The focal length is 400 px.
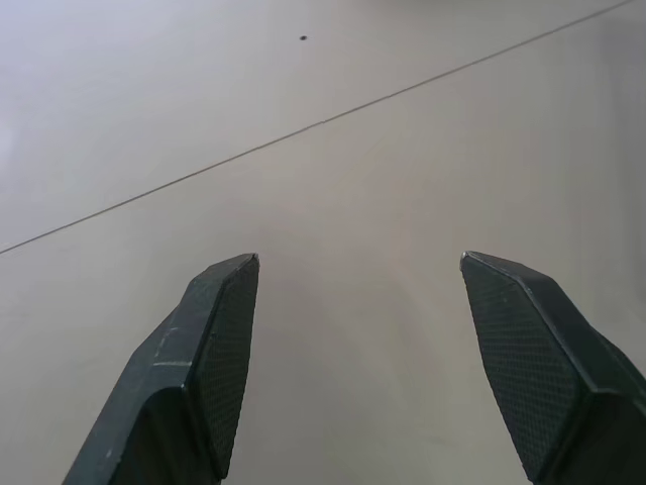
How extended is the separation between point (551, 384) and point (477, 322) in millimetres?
28

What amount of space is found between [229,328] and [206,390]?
0.58 inches

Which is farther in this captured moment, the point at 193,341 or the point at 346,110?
the point at 346,110

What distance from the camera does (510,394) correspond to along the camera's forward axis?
0.247ft

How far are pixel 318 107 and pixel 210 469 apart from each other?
0.185 metres

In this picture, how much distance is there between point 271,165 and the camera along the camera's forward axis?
19.8cm

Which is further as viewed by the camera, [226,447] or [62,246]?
[62,246]

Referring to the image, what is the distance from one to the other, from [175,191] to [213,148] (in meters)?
0.029

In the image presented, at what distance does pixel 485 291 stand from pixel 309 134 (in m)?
0.144

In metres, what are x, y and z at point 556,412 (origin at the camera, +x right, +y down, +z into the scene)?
(0.037, 0.027, 0.062)

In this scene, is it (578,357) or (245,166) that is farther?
(245,166)

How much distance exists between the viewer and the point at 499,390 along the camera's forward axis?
0.263ft

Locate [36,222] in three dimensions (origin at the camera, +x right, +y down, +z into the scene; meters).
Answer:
(-0.128, -0.010, 0.177)

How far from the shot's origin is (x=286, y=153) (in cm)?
20.2

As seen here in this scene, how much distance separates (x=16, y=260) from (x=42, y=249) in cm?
1.1

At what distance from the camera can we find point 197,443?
62 millimetres

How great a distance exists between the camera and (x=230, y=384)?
0.240 ft

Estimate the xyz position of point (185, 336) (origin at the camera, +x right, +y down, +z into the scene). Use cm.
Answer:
(-2.2, 1.5, 6.4)

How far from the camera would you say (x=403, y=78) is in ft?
0.751

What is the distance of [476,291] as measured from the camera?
3.62 inches

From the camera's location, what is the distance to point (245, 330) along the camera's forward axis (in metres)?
0.088
